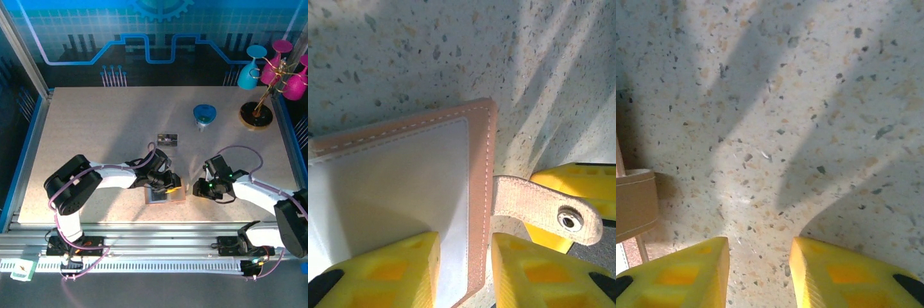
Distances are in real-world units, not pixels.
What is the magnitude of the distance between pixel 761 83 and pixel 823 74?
0.77 inches

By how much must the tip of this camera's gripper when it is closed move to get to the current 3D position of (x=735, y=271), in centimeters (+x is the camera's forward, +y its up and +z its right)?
(1.4, -1.5, -1.2)

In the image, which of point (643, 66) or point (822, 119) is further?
point (643, 66)

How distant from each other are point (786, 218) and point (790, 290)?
0.102ft

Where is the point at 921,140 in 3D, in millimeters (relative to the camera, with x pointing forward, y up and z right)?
(69, 4, 41)

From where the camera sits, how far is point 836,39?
7.1 centimetres

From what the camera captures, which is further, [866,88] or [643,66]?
[643,66]

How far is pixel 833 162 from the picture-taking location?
80 mm

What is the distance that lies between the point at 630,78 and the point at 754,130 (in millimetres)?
60

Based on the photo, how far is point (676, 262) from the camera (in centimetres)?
7.0

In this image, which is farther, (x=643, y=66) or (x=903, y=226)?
(x=643, y=66)

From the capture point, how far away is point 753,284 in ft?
0.343

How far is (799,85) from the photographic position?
0.078 m

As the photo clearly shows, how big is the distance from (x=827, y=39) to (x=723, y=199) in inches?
2.65

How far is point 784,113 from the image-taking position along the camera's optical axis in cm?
8.1

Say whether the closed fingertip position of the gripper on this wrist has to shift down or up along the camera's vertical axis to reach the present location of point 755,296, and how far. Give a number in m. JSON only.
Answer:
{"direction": "down", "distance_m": 0.025}

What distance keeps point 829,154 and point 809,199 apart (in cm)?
1.7

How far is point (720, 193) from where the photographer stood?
0.099 metres

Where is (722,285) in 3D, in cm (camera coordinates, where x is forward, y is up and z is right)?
(7.8, -4.2, -1.5)

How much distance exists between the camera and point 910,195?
0.074 m

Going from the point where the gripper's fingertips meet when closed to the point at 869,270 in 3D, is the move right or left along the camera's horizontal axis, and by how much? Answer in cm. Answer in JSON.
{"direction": "right", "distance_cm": 3.0}

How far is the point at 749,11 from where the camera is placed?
0.254 ft

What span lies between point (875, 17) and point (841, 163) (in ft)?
0.134

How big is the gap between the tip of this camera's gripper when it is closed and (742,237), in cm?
1.1

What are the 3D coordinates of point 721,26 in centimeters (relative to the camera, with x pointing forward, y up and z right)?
(8.2, 4.2, -1.6)
